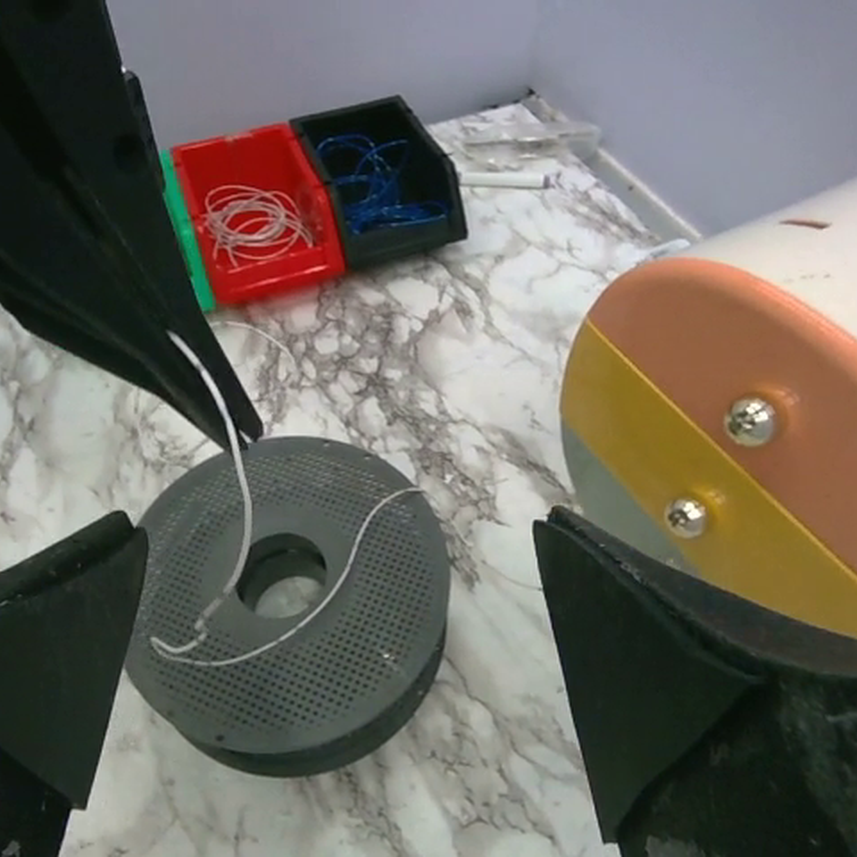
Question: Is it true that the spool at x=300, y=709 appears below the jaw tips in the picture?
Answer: yes

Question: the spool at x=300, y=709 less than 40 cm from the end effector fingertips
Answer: yes

